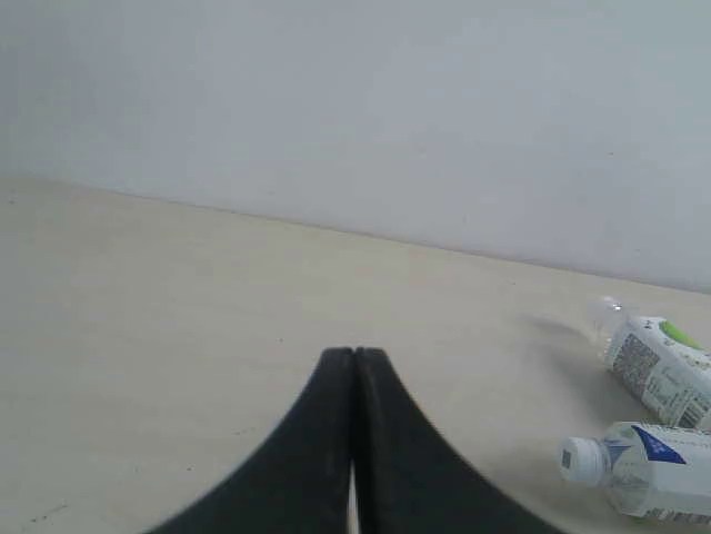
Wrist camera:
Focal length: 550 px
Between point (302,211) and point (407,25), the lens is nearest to point (407,25).
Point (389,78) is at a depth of 62.1 cm.
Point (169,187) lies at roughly 68.3 cm from the camera.
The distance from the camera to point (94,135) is 65.4 cm.
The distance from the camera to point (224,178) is 67.6 cm.
